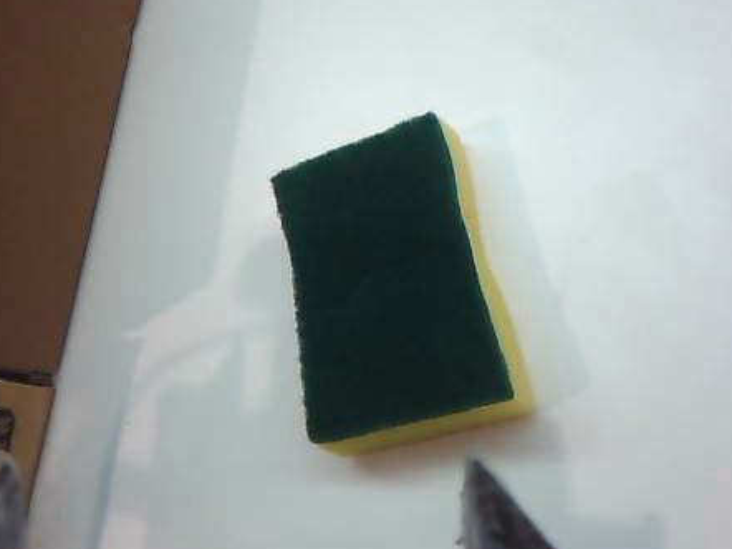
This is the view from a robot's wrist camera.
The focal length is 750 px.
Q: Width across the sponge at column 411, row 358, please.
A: Approximately 2.7 in.
